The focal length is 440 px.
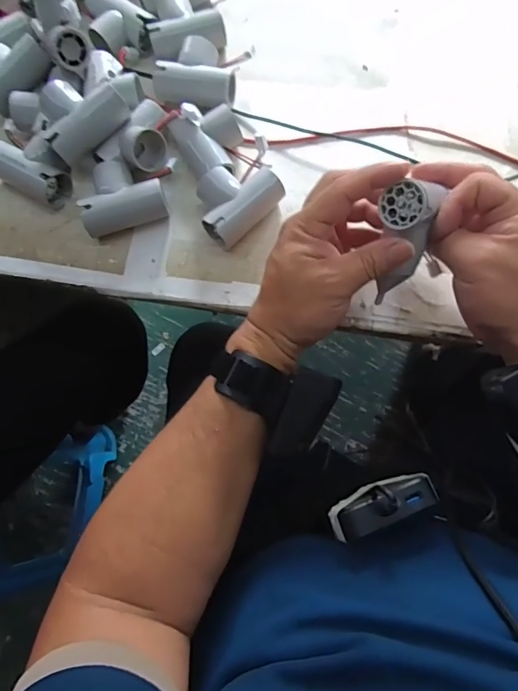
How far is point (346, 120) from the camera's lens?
43.4 centimetres

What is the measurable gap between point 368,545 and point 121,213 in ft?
1.105

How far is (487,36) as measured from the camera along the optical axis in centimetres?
45.2

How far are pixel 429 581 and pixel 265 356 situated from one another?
0.598 ft

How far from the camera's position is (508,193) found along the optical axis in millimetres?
297

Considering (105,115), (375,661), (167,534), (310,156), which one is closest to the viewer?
(375,661)

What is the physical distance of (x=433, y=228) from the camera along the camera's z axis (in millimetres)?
318

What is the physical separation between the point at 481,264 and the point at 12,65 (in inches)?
17.74

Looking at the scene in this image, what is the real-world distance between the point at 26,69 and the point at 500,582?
57.4 cm

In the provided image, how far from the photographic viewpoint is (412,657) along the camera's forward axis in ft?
0.782

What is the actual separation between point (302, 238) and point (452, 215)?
0.351 ft

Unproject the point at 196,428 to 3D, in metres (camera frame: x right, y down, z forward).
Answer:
(-0.044, 0.059, 0.317)

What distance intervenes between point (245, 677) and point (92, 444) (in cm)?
85.8

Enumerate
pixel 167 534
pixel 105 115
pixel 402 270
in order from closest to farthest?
pixel 167 534 < pixel 402 270 < pixel 105 115

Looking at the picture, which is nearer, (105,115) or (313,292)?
(313,292)

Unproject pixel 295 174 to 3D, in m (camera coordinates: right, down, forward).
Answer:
(0.034, -0.164, 0.424)

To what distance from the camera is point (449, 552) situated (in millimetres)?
305

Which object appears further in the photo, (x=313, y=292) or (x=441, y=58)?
(x=441, y=58)

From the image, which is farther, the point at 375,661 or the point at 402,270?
the point at 402,270

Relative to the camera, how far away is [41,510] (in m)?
1.122

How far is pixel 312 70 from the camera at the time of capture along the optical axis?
457mm

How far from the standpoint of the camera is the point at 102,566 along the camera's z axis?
0.930 feet

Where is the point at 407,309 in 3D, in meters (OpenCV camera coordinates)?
(0.129, -0.031, 0.388)
